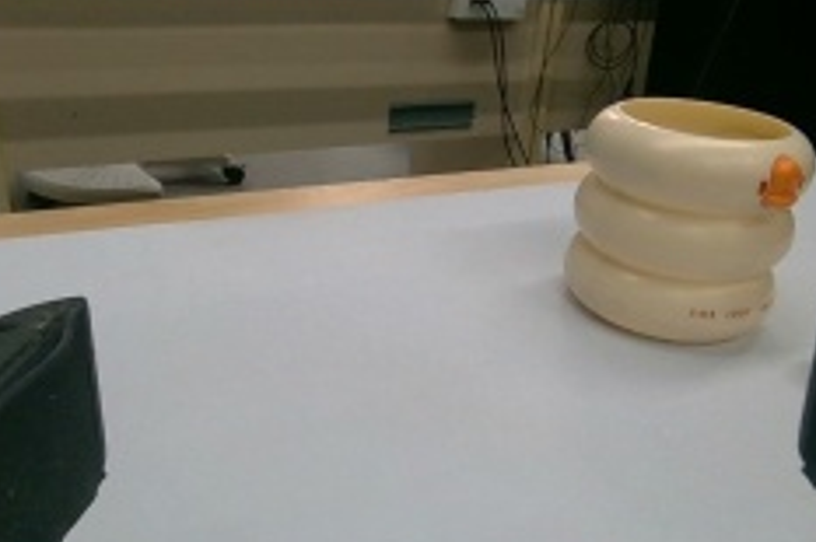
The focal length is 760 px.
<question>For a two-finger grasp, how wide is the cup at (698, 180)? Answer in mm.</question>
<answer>99 mm</answer>
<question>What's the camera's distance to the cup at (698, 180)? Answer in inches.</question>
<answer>12.8 in</answer>
